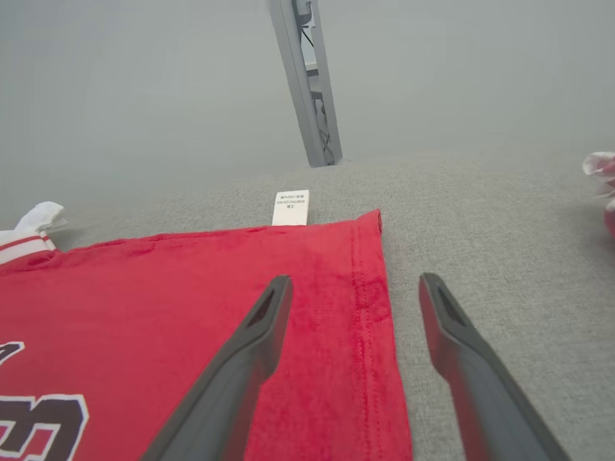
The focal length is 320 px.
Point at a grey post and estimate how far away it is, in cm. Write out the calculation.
Location: (303, 86)
Edge pixels: (288, 84), (329, 78)
Size in pixels = √((329 − 288)² + (84 − 78)²) = 41 px
Physical size ≈ 7.5 cm
Depth = focal length × physical size ÷ size in pixels = 320 × 7.5 ÷ 41 = 58.5 cm
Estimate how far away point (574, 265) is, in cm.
18.3
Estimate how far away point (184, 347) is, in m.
0.162
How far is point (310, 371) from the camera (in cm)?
14.6
